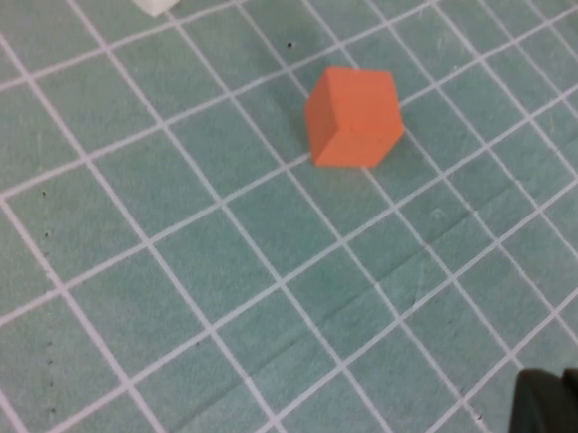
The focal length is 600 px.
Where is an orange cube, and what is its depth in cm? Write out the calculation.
Position in the image: (352, 116)
Opposite edges: (354, 68), (354, 167)
Apparent size = 167 - 68 = 99 px
Real size: about 5.1 cm
Distance = focal length * real size / apparent size = 600 * 5.1 / 99 = 30.9 cm
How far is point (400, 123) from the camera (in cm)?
30.0
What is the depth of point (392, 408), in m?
0.285
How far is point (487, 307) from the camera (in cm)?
32.4
